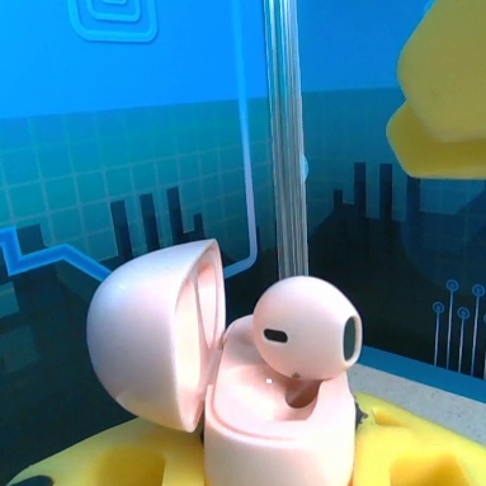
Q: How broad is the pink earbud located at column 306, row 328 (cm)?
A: About 1.6cm
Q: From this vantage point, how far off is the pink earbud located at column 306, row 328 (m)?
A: About 0.069m
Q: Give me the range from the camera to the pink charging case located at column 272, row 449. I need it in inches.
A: About 2.2in
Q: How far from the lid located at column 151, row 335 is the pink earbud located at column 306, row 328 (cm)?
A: About 2.2cm
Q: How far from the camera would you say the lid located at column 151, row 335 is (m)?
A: About 0.058m
